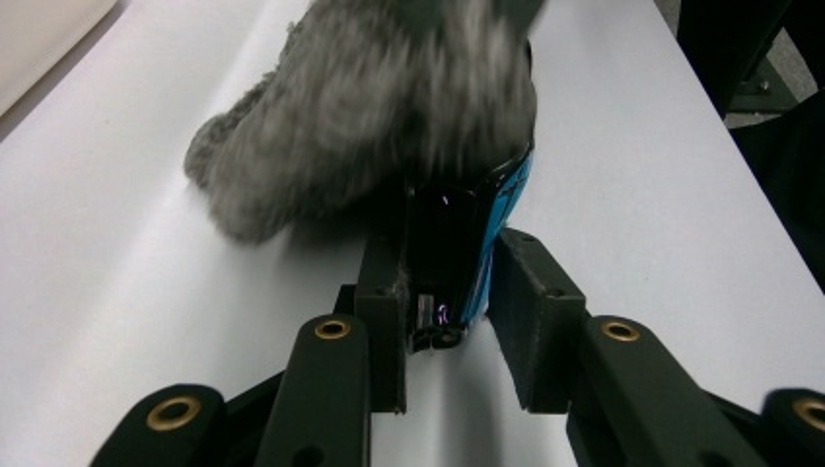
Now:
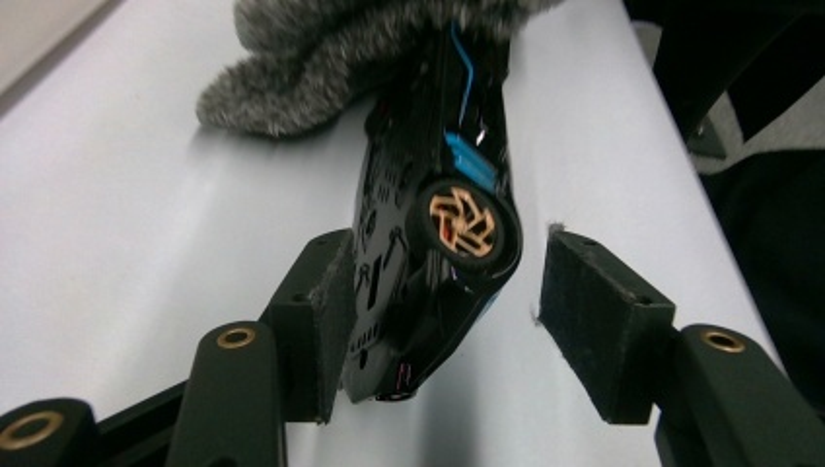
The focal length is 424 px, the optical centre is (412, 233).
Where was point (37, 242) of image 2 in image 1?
[3, 276]
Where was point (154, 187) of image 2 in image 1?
[117, 210]
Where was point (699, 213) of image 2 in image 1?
[728, 165]
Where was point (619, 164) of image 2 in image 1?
[624, 122]
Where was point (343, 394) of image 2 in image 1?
hidden
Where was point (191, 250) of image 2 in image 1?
[148, 269]
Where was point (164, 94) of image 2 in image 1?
[133, 118]
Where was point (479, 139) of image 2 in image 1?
moved
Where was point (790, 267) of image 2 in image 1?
out of view
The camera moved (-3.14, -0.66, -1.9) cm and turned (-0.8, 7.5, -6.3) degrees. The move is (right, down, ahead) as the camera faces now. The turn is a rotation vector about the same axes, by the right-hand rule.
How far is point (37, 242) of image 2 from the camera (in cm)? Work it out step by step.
Match in image 1: (3, 276)
Lens distortion: small
With the camera's turn undone = (3, 276) rotated by (0.8, -7.5, 6.3) degrees = (-122, 221)
Parallax in x = -122 - 37 = -159 px
Pixels from centre = -122 - 412 = -534 px
Depth = (focal length * move right - pixels from centre * move ahead) / parallax = (424 * (-3.14) - (-534) * (-1.9)) / (-159) = (-1331.36 - 1014.6) / (-159) = -2345.96 / (-159) = 14.8 cm
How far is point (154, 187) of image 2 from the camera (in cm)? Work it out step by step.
Match in image 1: (117, 210)
Lens distortion: small
With the camera's turn undone = (117, 210) rotated by (0.8, -7.5, 6.3) degrees = (31, 162)
Parallax in x = 31 - 154 = -123 px
Pixels from centre = 31 - 412 = -381 px
Depth = (focal length * move right - pixels from centre * move ahead) / parallax = (424 * (-3.14) - (-381) * (-1.9)) / (-123) = (-1331.36 - 723.9) / (-123) = -2055.26 / (-123) = 16.7 cm
